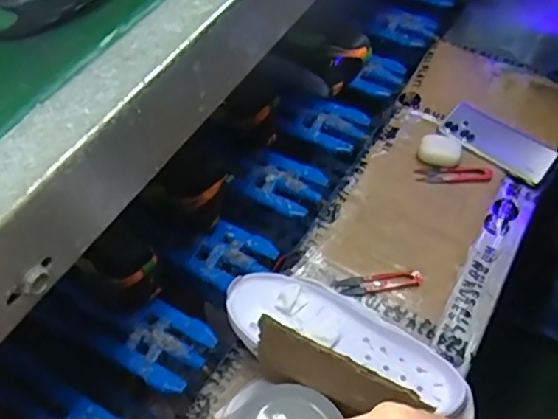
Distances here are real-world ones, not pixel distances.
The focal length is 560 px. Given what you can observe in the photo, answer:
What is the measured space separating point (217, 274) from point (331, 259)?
0.149m

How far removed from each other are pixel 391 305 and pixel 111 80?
0.440 metres

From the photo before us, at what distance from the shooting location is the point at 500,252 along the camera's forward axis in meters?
0.707

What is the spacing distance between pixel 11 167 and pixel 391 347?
0.415 m

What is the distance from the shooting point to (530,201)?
0.751 meters

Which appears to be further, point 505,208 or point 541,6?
point 541,6

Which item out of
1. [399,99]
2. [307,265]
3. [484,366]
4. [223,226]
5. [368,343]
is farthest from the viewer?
[484,366]

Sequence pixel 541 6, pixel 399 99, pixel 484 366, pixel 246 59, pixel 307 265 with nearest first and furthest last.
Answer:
1. pixel 246 59
2. pixel 307 265
3. pixel 399 99
4. pixel 541 6
5. pixel 484 366

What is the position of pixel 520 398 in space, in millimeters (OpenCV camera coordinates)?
(605, 473, 1410)

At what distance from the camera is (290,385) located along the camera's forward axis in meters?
0.546

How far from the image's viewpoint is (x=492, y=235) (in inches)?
28.67

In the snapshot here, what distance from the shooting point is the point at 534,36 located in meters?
1.164

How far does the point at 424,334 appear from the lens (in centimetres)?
63.7

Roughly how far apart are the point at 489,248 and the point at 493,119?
0.216 metres

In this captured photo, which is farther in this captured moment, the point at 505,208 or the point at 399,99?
the point at 399,99

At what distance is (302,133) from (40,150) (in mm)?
611

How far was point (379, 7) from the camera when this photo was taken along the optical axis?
102.9 cm

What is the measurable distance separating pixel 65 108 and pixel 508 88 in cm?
75.1

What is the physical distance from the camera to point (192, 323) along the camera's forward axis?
68.7cm

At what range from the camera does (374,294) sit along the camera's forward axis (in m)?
0.663

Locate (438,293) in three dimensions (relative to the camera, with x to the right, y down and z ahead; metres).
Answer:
(0.189, 0.100, 0.667)

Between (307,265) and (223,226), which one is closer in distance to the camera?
(307,265)

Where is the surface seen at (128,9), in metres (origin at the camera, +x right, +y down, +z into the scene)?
(-0.099, -0.131, 0.371)
